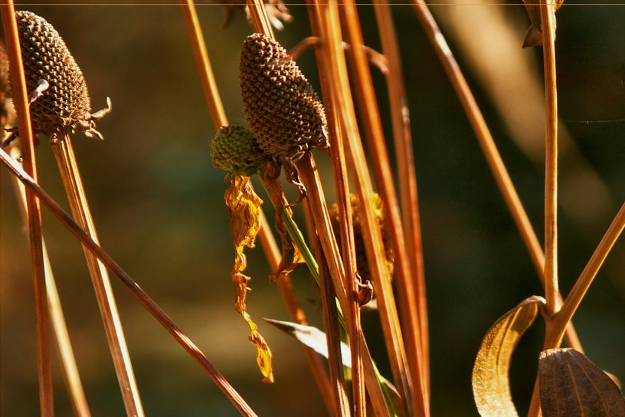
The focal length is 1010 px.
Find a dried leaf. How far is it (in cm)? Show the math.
Location: (243, 239)
Opposite edges: (236, 175), (263, 382)
Apparent span = √((263 − 236)² + (382 − 175)²) = 209 px
True span ≈ 3.7 cm
Distance from the camera = focal length × true span / apparent span = 1010 × 3.7 / 209 = 17.9 cm
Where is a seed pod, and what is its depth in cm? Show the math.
Location: (59, 80)
Opposite edges: (25, 11), (88, 136)
Apparent span = √((88 − 25)² + (136 − 11)²) = 140 px
True span ≈ 2.5 cm
Distance from the camera = focal length × true span / apparent span = 1010 × 2.5 / 140 = 18.0 cm
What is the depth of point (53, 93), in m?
0.182
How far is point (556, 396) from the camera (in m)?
0.174
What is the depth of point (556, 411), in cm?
17.4
